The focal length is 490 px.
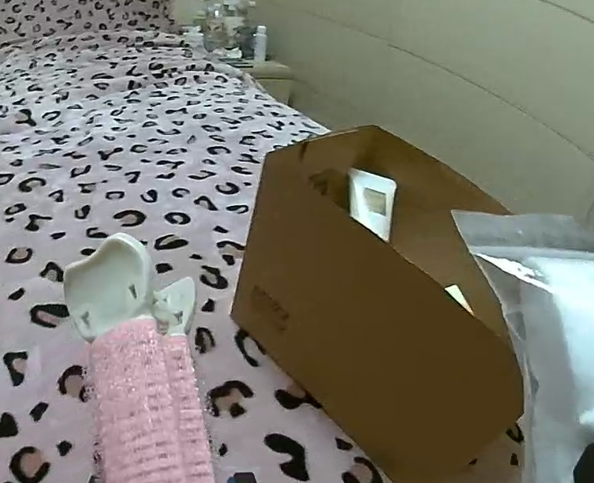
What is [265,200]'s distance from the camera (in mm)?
342

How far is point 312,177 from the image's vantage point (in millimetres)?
384

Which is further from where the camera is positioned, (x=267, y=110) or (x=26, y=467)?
(x=267, y=110)

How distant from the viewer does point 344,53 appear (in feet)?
5.36

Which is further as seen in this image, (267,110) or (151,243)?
(267,110)

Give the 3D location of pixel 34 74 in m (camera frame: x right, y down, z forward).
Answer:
(-0.623, -0.464, 1.061)

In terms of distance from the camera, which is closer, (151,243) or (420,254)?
(420,254)

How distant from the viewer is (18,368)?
32.9cm

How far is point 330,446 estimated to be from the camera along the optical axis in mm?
348

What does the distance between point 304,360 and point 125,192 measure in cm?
33.5

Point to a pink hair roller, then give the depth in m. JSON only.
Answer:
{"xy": [162, 482], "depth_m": 0.084}

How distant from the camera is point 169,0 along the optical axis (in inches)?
67.62

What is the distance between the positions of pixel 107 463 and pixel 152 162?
621 millimetres

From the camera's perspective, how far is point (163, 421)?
0.305 ft

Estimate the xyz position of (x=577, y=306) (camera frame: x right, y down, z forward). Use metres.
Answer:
(0.076, 0.012, 0.114)

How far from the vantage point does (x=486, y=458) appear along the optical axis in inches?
14.82

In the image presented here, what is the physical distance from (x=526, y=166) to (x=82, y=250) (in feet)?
3.52

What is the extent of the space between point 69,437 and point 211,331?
154 mm
